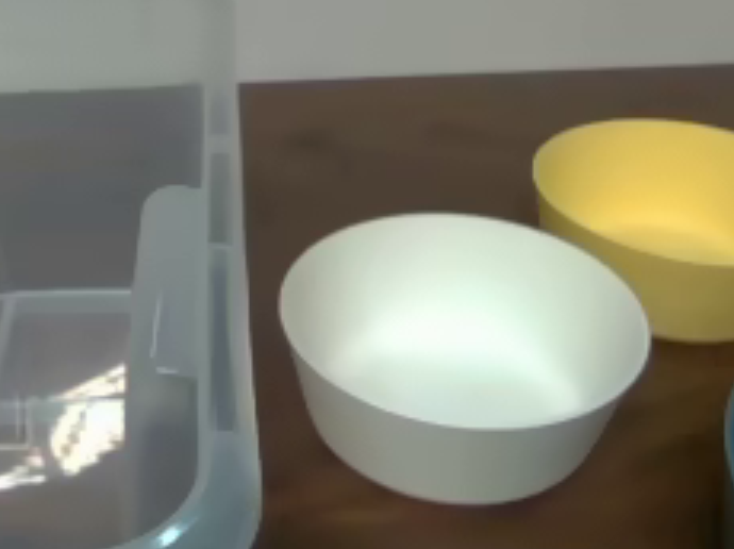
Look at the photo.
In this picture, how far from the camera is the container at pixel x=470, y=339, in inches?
~15.4 inches
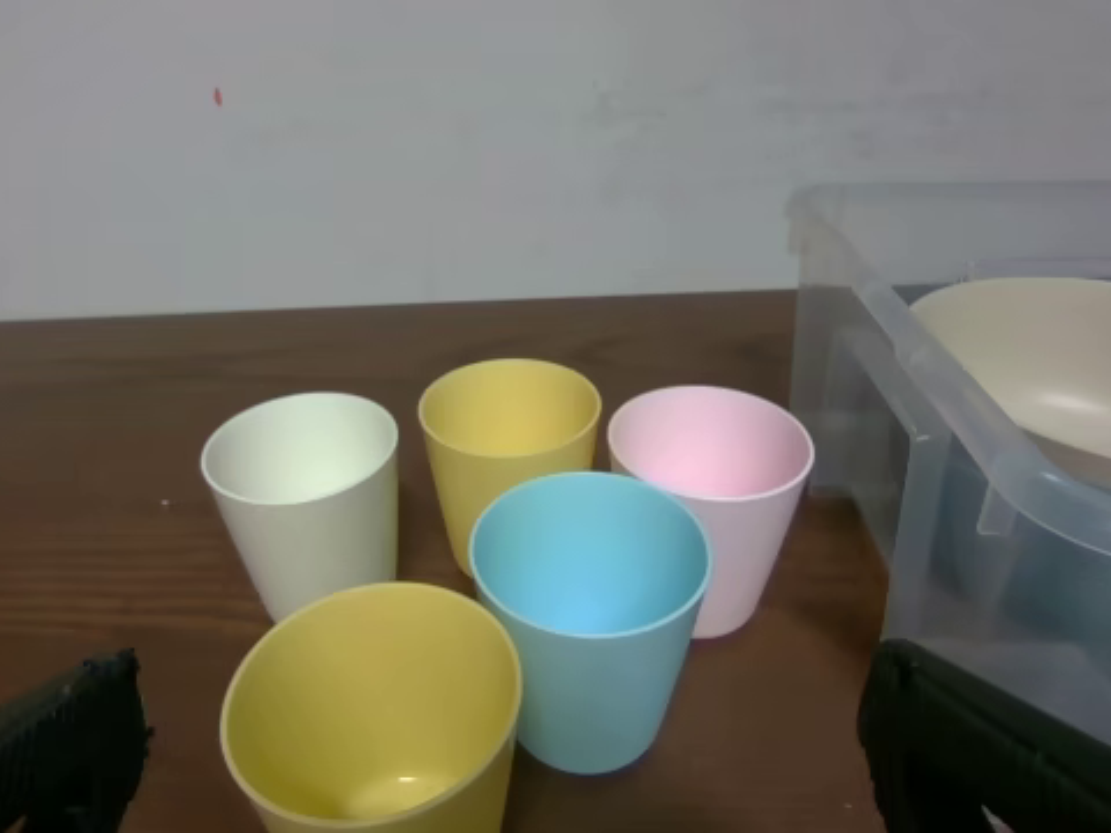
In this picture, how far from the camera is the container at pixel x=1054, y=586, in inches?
~8.5 inches
